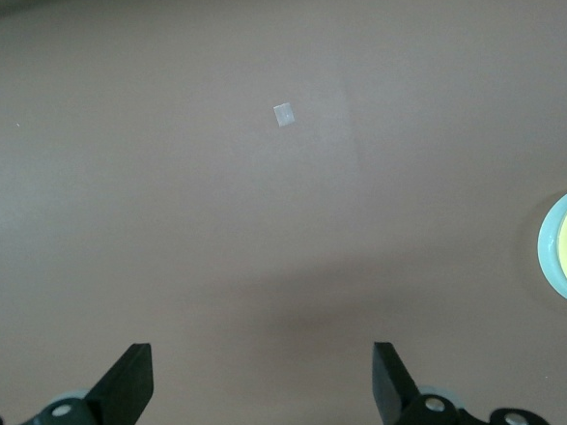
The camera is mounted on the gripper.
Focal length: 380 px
The range from the camera to pixel (299, 362) is 56.9 centimetres.
Measured in 3D, the distance from pixel (236, 396) to pixel (73, 360) is 27.3 centimetres.
Between pixel (485, 0) and pixel (158, 313), the one closer to the camera is pixel (485, 0).
Seen from the camera, pixel (236, 396) lies at a depth of 58.5 centimetres.
The estimated distance from pixel (107, 180) to pixel (299, 362) is 40.6 centimetres.
The actual distance between pixel (485, 0) and pixel (271, 120) is close to 32.9 centimetres.
Along the camera's viewing axis, pixel (73, 360) is 60.9 centimetres out.
Seen from the camera, pixel (271, 120) lies at a depth of 54.1 centimetres.
